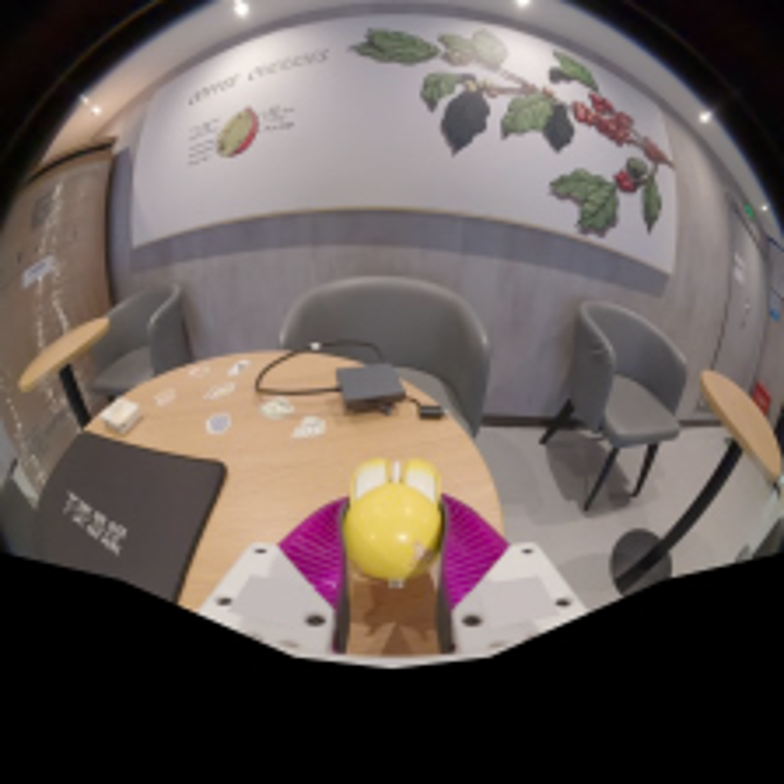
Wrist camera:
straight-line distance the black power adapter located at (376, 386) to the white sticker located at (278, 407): 12.5cm
